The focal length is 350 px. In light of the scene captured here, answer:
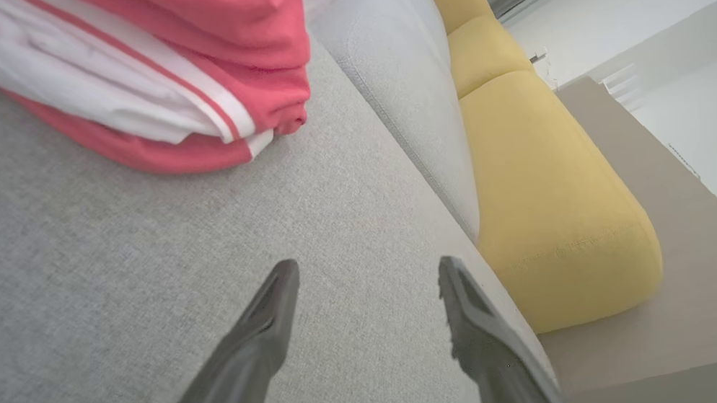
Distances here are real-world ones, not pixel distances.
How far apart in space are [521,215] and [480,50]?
4.611 ft

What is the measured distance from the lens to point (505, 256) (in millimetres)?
823

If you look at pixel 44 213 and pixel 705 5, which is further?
pixel 705 5

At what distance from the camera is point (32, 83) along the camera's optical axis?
0.127 m

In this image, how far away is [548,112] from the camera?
1177 millimetres

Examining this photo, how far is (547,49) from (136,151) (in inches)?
102.39

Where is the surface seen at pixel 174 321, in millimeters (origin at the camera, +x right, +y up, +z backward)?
(-83, -55, -156)

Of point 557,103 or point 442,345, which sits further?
point 557,103

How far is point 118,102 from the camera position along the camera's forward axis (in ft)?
0.460

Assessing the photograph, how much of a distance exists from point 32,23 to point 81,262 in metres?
0.087

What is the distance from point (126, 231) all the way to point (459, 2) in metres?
2.902

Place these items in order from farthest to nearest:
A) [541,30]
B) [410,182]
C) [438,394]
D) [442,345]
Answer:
[541,30] > [410,182] > [442,345] > [438,394]

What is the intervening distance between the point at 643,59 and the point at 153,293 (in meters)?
2.237

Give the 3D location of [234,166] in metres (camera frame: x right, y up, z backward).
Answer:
(-0.074, 0.020, -0.216)

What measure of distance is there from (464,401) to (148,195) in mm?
310

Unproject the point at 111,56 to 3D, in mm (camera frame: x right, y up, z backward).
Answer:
(-96, 56, -142)

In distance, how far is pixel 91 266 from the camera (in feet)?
0.461

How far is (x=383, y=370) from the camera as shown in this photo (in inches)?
9.56

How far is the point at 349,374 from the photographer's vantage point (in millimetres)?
219

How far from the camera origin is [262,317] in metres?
0.080

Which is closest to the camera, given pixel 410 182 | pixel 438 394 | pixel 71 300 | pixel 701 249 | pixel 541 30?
pixel 71 300

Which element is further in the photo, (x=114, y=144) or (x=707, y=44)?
(x=707, y=44)

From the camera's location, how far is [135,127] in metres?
0.149
